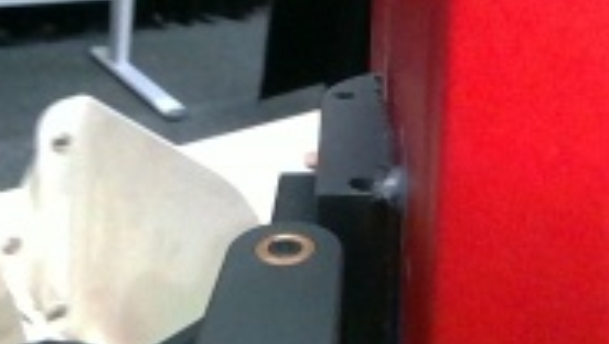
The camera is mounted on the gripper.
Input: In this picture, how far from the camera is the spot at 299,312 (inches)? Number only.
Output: 2.6
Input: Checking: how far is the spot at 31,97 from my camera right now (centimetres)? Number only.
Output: 216.8
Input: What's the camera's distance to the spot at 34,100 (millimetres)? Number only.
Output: 2160
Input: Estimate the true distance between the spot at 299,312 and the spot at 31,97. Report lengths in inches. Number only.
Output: 89.0
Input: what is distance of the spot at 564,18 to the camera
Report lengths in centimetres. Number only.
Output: 5.0
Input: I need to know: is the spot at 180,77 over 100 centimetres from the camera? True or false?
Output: True
